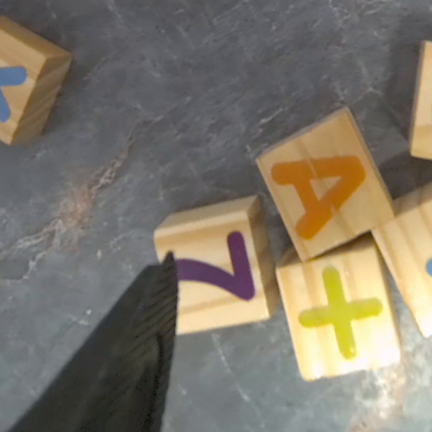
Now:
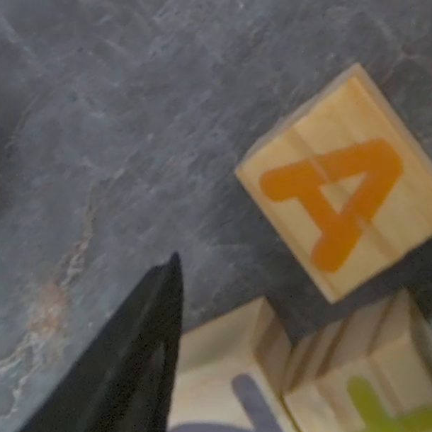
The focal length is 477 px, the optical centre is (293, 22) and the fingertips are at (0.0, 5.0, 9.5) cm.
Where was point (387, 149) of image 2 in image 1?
[357, 163]
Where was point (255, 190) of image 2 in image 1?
[266, 174]
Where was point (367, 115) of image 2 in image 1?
[348, 139]
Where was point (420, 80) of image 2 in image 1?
[378, 108]
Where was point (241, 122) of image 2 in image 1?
[253, 105]
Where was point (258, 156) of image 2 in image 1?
[273, 152]
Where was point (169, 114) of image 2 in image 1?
[205, 86]
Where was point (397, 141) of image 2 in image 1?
[364, 160]
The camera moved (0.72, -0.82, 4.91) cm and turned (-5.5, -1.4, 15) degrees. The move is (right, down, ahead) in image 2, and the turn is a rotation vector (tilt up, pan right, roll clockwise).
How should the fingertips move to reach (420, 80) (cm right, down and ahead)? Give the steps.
Same point in image 1: (378, 108)
Lens distortion: small, but non-square pixels can throw off triangulation
Estimated depth ≈ 9.5 cm
Right of the camera = (x - centre x) × depth / focal length = (420 - 293) × 9.5 / 477 = 2.5 cm
Down from the camera = (y - centre y) × depth / focal length = (80 - 22) × 9.5 / 477 = 1.2 cm
From the fingertips = (right, down, depth) - fingertips = (2.5, 1.2, 9.5) - (0.0, 5.0, 9.5) = (2.5, -3.8, 0.0) cm
Between the fingers? no
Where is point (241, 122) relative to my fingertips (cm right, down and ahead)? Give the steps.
Same point in image 1: (253, 105)
Lens distortion: small
With the camera's turn undone = (253, 105) rotated by (5.5, 1.4, -15) degrees = (282, 65)
Disparity in y = 65 - 122 = -57 px
Pixels from centre = 65 - 22 = 43 px
Depth = (focal length × move down - pixels from centre × move ahead) / disparity = (477 × (-0.82) - 43 × 4.91) / (-57) = (-391.14 - 211.13) / (-57) = -602.27 / (-57) = 10.6 cm
Right of the camera = (x - centre x) × depth / focal length = (241 - 293) × 10.6 / 477 = -1.2 cm
Down from the camera = (y - centre y) × depth / focal length = (122 - 22) × 10.6 / 477 = 2.2 cm
From the fingertips = (right, down, depth) - fingertips = (-1.2, 2.2, 10.6) - (0.0, 5.0, 9.5) = (-1.2, -2.8, 1.1) cm
Between the fingers? no
